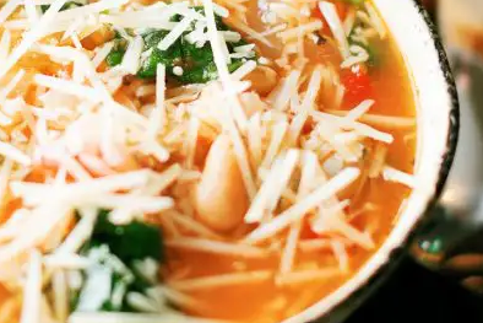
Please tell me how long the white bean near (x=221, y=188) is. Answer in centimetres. 2.0 cm
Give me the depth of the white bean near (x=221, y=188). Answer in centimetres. 37.8 cm
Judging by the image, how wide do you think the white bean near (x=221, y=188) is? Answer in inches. 0.4 in
